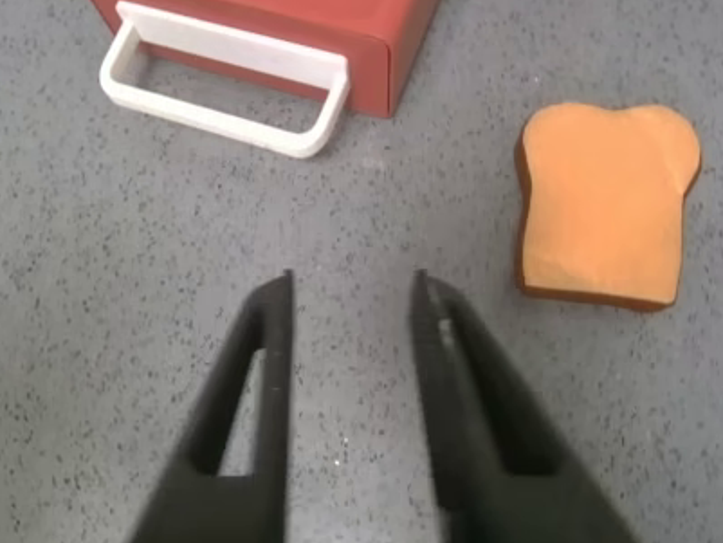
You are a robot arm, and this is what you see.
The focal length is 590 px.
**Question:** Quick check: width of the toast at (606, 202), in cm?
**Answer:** approximately 8.4 centimeters

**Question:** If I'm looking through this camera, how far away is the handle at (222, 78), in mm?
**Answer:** approximately 394 millimeters

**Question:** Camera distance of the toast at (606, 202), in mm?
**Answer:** approximately 319 millimeters

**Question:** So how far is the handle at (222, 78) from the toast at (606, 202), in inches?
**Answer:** approximately 10.0 inches

